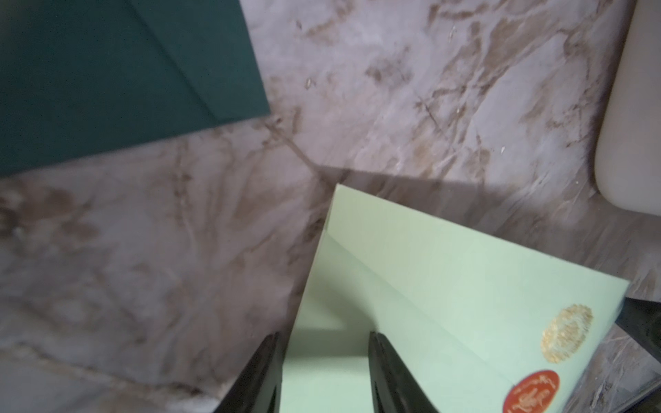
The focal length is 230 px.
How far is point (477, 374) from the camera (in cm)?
12.4
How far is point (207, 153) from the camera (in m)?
0.074
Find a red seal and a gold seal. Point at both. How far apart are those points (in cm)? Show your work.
Red seal: at (528, 398), depth ~ 14.7 cm
Gold seal: at (563, 336), depth ~ 14.8 cm
Offset in the image plane ~ 4.3 cm
Depth offset = 14.8 - 14.7 = 0.1 cm
Distance = sqrt(offset in the image plane**2 + depth offset**2) = sqrt(4.3**2 + 0.1**2) = 4.3 cm
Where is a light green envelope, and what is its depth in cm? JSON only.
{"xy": [462, 296], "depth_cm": 11.6}
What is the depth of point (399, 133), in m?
0.096
